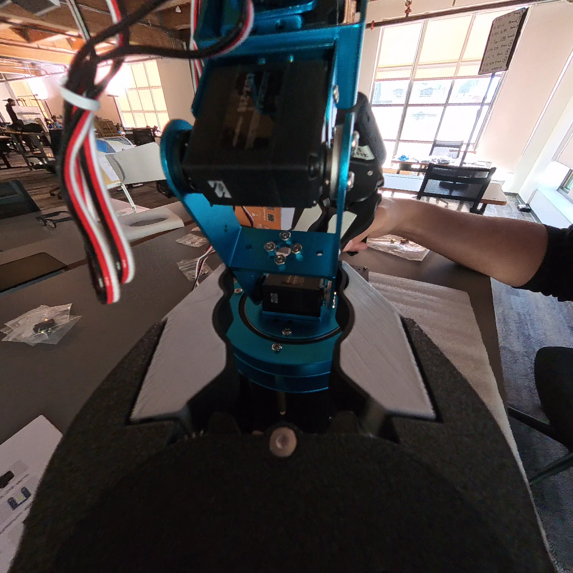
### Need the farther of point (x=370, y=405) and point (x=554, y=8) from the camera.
Point (x=554, y=8) sits farther back.

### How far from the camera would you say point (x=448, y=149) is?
About 4.20 meters from the camera.

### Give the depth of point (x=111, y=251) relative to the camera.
I'd estimate 0.08 meters.

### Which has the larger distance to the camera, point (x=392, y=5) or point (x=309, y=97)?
It would be point (x=392, y=5).

